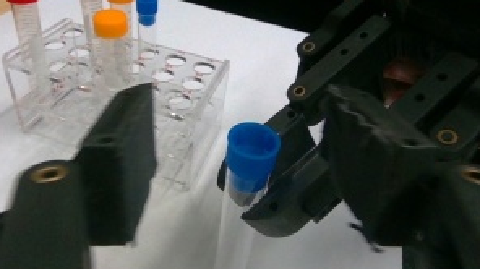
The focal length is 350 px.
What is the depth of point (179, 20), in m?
0.493
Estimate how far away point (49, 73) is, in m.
0.255
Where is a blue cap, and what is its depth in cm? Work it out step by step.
Pixel: (253, 143)
Edge pixels: (250, 192), (254, 124)
Span in pixels = sqrt((254 - 250)**2 + (192 - 124)**2) = 68 px
Physical span ~ 2.2 cm
Depth = focal length * physical span / span in pixels = 350 * 2.2 / 68 = 11.3 cm
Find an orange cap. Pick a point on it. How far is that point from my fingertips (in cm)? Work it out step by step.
Where the fingertips would meet: at (240, 119), depth ~ 11.2 cm
Orange cap: at (107, 18), depth ~ 21.2 cm
Ahead = object depth - fingertip depth = 21.2 - 11.2 = 10.0 cm
Right of the fingertips ~ -7.0 cm
Down from the fingertips ~ -5.5 cm
Straight-line distance = sqrt(ahead**2 + right**2 + down**2) = sqrt(10.0**2 + (-7.0)**2 + (-5.5)**2) = 13.4 cm
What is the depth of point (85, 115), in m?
0.268
